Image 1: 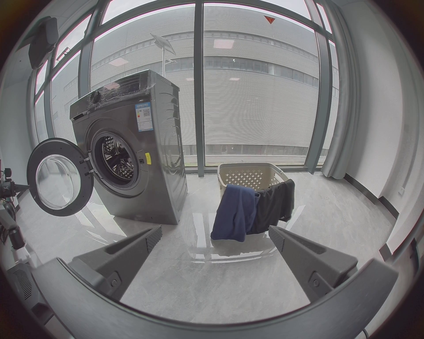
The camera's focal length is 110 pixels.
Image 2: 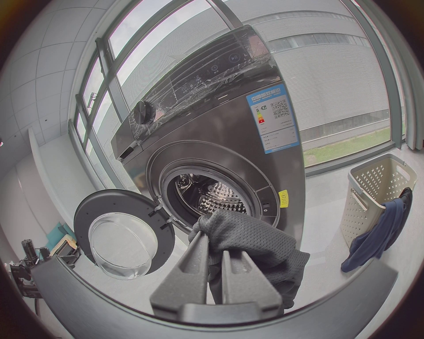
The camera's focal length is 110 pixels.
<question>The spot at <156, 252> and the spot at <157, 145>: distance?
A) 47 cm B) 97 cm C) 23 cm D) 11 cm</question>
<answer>A</answer>
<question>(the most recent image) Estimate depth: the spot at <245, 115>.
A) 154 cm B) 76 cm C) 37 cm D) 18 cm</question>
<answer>D</answer>
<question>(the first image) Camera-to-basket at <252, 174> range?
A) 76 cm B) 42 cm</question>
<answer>A</answer>
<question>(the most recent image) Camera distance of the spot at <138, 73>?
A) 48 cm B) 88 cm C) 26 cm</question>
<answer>B</answer>
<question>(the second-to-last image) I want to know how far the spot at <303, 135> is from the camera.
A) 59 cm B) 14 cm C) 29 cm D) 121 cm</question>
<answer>D</answer>
